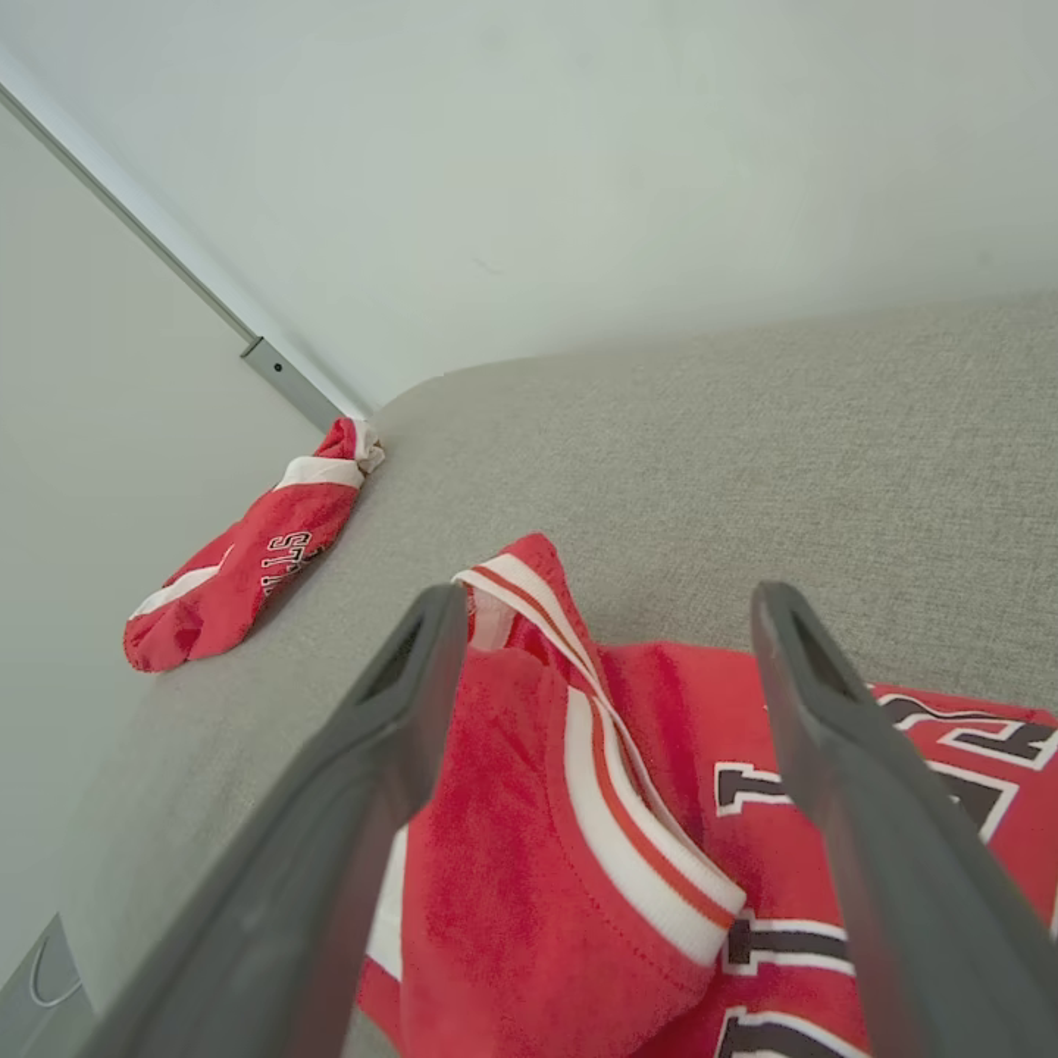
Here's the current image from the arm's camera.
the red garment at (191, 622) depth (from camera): 47.8cm.
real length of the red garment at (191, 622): 23.9cm.
